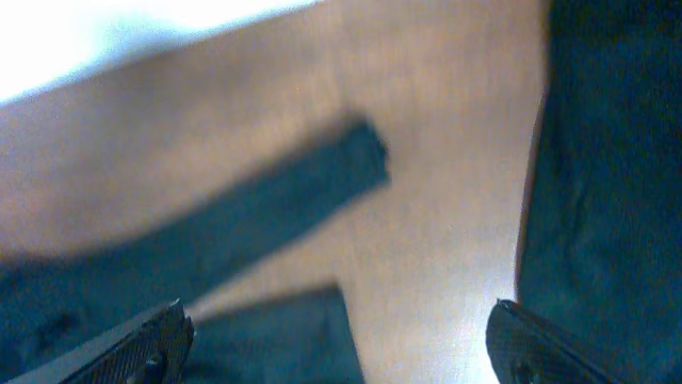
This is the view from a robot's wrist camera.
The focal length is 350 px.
Measured sideways from the fingers, the position of the dark cloth seen at 607,192 is 22.2 cm right.
The approach-axis offset between the TCP and the dark cloth seen at 607,192 is 18.7 cm.
